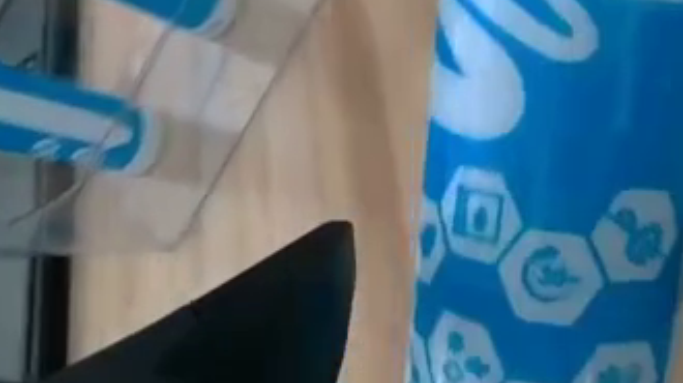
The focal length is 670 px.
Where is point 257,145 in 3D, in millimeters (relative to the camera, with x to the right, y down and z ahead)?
(-48, -28, 415)

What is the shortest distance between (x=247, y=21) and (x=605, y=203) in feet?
1.086

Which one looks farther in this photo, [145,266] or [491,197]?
[145,266]

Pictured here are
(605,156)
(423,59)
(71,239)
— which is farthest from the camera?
(71,239)

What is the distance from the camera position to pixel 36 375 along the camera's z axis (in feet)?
1.595

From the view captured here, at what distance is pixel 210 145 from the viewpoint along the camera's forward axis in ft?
1.448

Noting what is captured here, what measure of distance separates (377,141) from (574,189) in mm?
273

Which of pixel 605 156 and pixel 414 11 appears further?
pixel 414 11

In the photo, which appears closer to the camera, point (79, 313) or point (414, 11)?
point (414, 11)

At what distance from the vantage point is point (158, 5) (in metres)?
0.421

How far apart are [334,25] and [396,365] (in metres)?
0.193

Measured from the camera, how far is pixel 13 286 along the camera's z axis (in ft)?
1.705

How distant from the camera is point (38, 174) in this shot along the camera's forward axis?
0.519m

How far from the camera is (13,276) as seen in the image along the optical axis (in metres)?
0.523

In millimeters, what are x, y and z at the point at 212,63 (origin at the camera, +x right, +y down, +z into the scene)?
(-76, -79, 424)

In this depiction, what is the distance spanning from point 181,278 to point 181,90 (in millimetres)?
118

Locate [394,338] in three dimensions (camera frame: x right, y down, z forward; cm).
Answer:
(2.7, 7.1, 33.3)

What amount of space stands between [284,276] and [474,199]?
1.08 inches

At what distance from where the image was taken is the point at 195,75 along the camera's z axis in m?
0.435

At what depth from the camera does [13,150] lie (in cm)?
41.0

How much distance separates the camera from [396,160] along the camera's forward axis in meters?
0.349

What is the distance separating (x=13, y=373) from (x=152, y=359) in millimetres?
483

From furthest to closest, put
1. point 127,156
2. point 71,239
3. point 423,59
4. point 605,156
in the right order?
1. point 127,156
2. point 71,239
3. point 423,59
4. point 605,156
